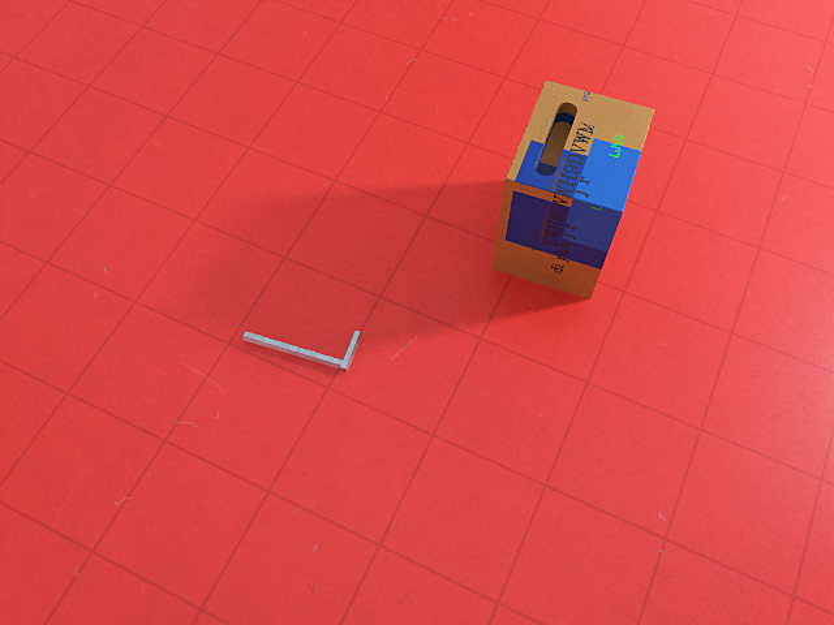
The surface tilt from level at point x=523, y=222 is 90 deg.
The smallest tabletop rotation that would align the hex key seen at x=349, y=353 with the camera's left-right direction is 18 deg.
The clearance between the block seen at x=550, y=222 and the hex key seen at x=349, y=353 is 8 cm.
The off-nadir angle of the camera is 29 deg.
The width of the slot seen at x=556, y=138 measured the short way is 1 cm.
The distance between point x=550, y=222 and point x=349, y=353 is 12 cm.
